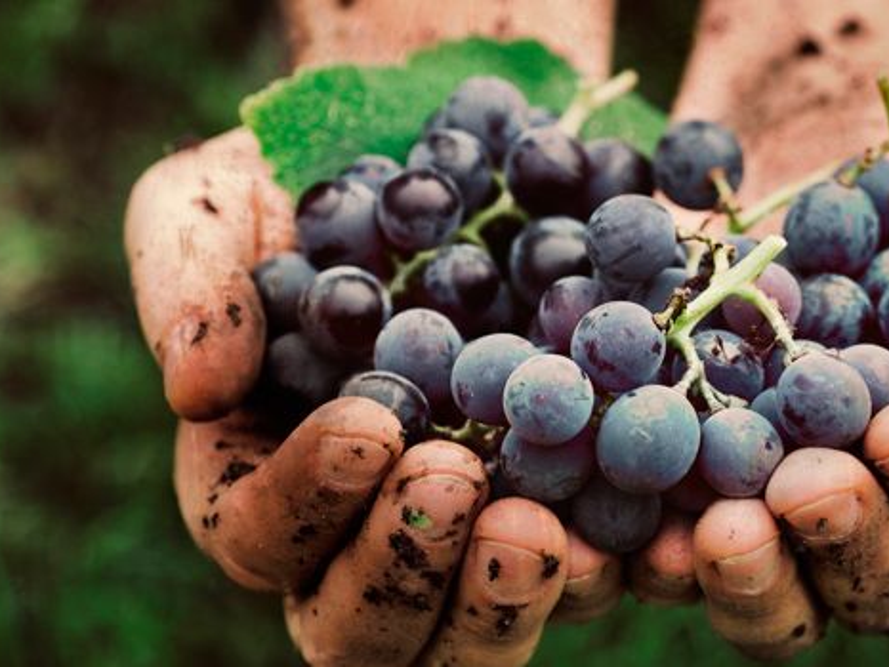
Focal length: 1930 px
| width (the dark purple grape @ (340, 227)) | 1.8 cm |
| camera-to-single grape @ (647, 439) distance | 32.0 cm |
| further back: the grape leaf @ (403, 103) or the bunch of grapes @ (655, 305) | the grape leaf |
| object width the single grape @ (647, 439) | 1.9 cm |
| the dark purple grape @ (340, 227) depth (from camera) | 37.3 cm |
